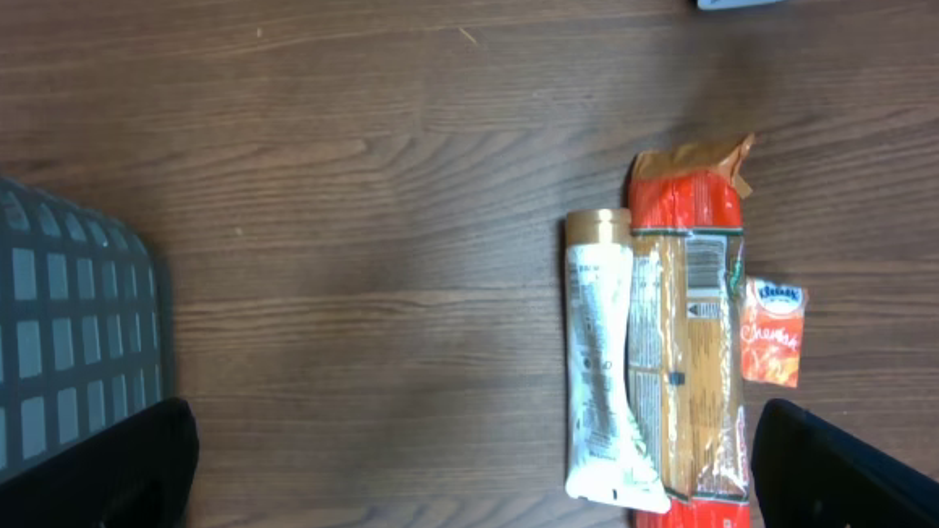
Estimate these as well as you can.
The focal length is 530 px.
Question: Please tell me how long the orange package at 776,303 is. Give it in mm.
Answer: 69 millimeters

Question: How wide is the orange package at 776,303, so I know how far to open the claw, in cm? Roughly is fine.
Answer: 4 centimeters

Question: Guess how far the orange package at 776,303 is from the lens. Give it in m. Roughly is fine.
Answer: 0.38 meters

